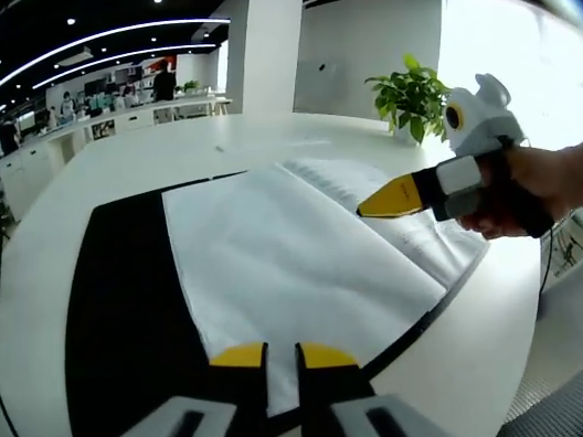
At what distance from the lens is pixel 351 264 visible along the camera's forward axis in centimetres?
18.8

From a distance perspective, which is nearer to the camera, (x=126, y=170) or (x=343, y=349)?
(x=343, y=349)

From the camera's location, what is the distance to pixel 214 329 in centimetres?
13.0

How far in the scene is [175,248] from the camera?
19.3 centimetres

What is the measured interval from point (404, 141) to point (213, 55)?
21.959ft

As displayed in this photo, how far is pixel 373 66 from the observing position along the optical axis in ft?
7.69

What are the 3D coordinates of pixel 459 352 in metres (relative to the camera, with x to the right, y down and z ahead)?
(0.131, 0.098, 0.120)

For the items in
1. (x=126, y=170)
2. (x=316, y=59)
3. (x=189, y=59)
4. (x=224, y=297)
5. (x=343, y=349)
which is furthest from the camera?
(x=189, y=59)

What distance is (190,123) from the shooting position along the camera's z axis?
2.566 feet

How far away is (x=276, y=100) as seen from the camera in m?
2.72

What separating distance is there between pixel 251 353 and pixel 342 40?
369.4 centimetres

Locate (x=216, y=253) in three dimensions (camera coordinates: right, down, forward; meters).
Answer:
(-0.064, 0.030, 0.192)

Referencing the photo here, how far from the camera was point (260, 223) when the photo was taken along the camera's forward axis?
0.23 m

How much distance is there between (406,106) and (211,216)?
807 millimetres

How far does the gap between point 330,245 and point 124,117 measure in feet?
7.61

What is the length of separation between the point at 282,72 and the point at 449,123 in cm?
295.3

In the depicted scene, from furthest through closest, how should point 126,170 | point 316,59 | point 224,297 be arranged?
point 316,59 → point 126,170 → point 224,297

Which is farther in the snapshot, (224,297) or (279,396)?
(224,297)

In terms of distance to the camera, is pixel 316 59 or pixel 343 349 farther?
pixel 316 59

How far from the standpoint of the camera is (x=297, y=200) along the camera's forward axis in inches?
10.74

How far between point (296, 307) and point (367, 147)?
1.837 ft

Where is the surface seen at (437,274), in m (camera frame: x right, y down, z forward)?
(0.136, 0.049, 0.180)

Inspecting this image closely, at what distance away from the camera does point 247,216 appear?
24.3cm
